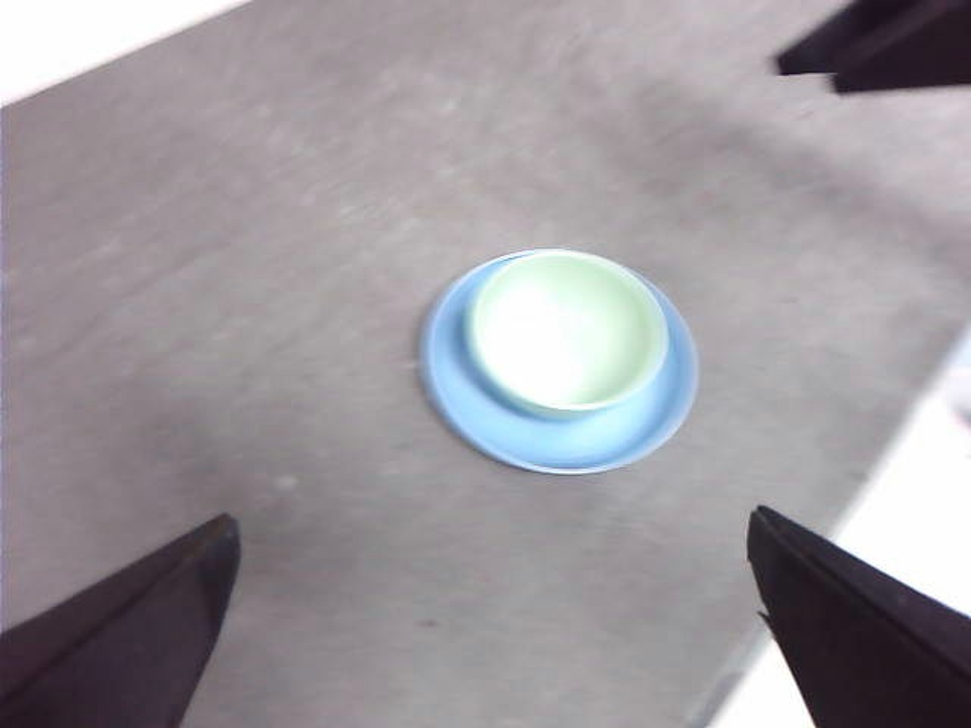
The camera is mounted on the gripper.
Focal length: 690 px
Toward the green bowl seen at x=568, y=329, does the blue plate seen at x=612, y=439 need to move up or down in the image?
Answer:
up
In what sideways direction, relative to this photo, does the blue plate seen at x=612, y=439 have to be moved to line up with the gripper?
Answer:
left
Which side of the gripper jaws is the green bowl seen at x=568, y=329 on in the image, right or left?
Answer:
right
